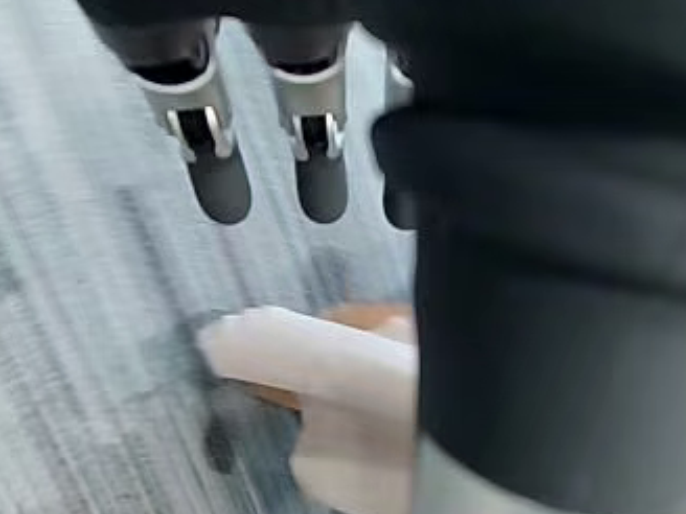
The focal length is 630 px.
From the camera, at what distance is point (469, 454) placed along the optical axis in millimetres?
72

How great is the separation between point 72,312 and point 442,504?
1.893ft

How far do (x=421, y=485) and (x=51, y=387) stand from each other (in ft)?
1.886

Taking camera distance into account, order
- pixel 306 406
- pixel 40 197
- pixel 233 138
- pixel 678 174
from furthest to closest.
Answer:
pixel 40 197
pixel 306 406
pixel 233 138
pixel 678 174

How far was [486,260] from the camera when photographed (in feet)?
0.213

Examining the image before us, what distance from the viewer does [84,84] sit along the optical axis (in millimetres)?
605

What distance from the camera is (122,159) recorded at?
61.8 centimetres

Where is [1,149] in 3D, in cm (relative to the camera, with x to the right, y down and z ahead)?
(-29.5, -9.1, 56.9)

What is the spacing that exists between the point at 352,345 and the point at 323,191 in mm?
296

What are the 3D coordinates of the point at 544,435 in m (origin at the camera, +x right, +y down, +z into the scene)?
(0.022, 0.019, 0.066)

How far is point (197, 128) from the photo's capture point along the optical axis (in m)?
0.152

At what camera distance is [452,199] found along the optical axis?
64 millimetres

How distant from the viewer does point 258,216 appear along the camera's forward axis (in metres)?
0.684

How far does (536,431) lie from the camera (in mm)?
66

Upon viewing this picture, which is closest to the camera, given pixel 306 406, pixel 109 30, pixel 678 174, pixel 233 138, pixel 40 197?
pixel 678 174

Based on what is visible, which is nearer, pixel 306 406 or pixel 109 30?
pixel 109 30

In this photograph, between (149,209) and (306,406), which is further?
(149,209)

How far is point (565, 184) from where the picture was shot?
58 mm

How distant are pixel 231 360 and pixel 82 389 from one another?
15.5cm

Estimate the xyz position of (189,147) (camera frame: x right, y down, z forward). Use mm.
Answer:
(-38, -27, 160)

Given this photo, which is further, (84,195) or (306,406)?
(84,195)

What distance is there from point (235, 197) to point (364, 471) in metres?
0.330
